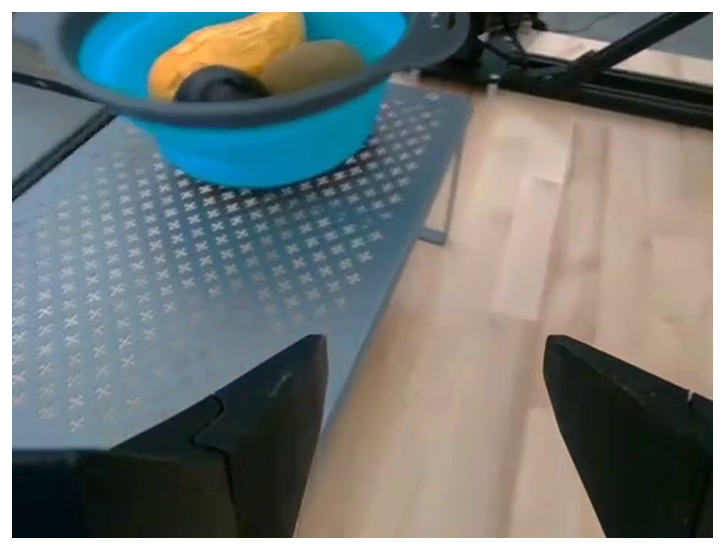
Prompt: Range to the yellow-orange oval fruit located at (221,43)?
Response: 28.4 centimeters

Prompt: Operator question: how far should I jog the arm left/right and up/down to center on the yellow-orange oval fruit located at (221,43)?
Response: Left by 11.5 centimeters and up by 9.0 centimeters

